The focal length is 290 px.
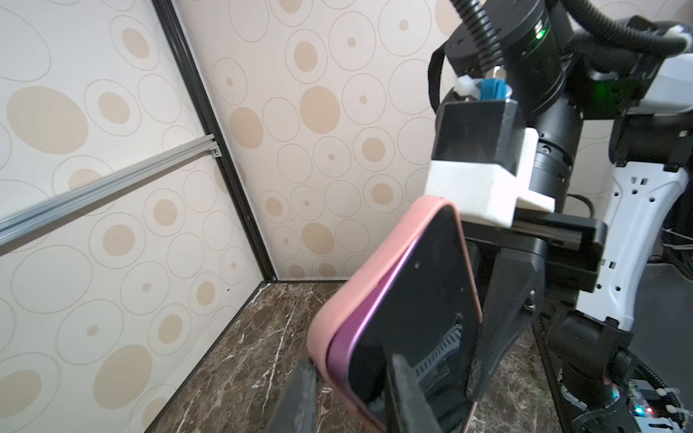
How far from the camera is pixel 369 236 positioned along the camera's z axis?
81.8 cm

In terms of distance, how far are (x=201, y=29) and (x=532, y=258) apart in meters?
0.847

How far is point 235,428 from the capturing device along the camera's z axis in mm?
545

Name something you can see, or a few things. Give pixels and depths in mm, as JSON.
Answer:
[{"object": "pink rubbery phone case", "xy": [371, 288], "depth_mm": 90}, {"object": "purple-edged black-screened phone", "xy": [425, 305], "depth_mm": 110}]

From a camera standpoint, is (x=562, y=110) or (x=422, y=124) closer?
(x=562, y=110)

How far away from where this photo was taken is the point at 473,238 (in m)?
0.177

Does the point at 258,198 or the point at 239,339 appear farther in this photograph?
the point at 258,198

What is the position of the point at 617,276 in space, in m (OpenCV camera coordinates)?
(0.335, 0.068, 0.356)

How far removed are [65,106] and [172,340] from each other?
494 millimetres

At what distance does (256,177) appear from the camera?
851 mm

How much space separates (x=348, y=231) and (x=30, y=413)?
0.661m

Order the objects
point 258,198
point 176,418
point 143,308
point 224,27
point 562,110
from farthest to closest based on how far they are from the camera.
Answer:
point 258,198, point 224,27, point 143,308, point 176,418, point 562,110

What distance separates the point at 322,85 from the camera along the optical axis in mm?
673

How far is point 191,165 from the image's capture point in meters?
0.755

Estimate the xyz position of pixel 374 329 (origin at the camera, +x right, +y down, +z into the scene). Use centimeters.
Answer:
(0.9, 3.1, 8.8)

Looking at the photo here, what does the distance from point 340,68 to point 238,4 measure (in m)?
0.274

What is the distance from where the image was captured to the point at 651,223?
344mm

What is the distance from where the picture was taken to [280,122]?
747 mm
